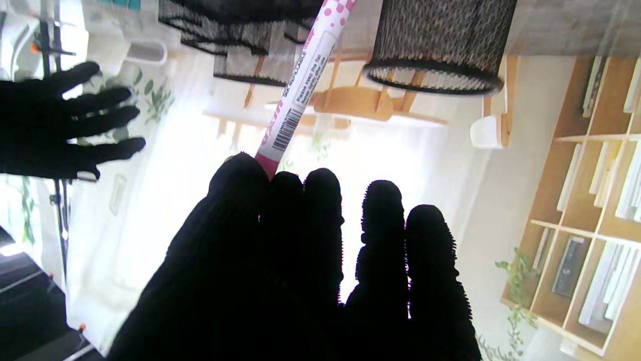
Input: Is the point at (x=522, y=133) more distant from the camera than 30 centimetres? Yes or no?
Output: yes
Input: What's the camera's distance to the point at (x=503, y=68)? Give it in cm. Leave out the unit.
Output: 39.9
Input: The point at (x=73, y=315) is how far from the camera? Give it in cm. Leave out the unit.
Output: 107.9
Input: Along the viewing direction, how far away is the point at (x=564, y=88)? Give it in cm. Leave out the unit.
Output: 35.6
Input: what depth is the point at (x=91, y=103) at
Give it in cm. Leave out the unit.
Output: 29.3
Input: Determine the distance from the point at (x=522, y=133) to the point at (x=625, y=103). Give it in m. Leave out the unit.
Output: 0.107
